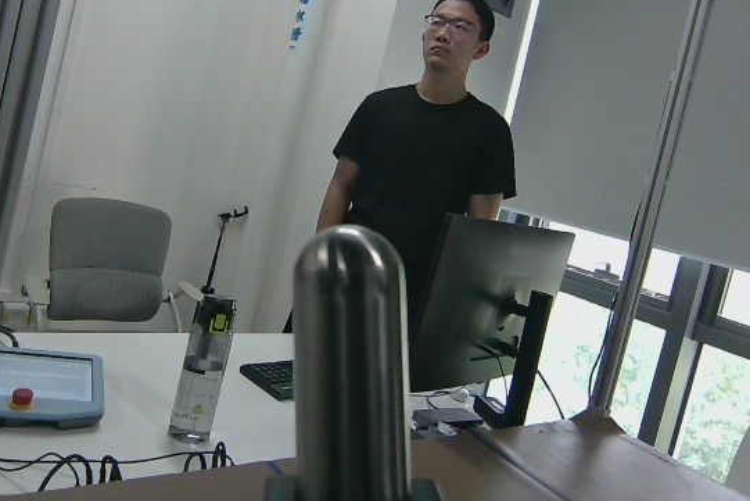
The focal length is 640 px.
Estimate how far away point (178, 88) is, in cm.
268.7
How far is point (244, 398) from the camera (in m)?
1.238
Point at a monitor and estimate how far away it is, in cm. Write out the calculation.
Pixel: (490, 264)
Edges: (457, 385), (512, 223)
Size in the image = √((512 - 457)² + (385 - 223)²) = 171 px
Physical size ≈ 32.0 cm
Distance from the camera = focal length × physical size / size in the image = 640 × 32.0 / 171 = 119.8 cm
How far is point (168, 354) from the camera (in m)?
1.377
